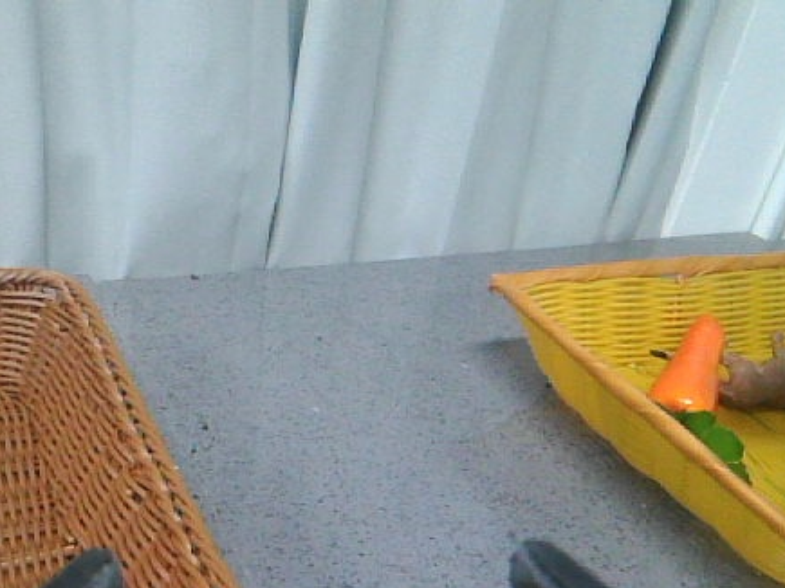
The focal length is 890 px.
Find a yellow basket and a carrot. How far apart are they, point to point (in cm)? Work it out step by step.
Yellow basket: pixel (596, 320), depth ≈ 59.7 cm
Carrot: pixel (684, 386), depth ≈ 52.7 cm
Difference across the image ≈ 5.4 cm
Depth difference = 59.7 − 52.7 = 7.0 cm
Distance = √(difference across the image² + depth difference²) = √(5.4² + 7.0²) = 8.8 cm
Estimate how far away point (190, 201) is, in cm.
61.7
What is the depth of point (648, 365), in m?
0.612
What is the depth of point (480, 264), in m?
0.754
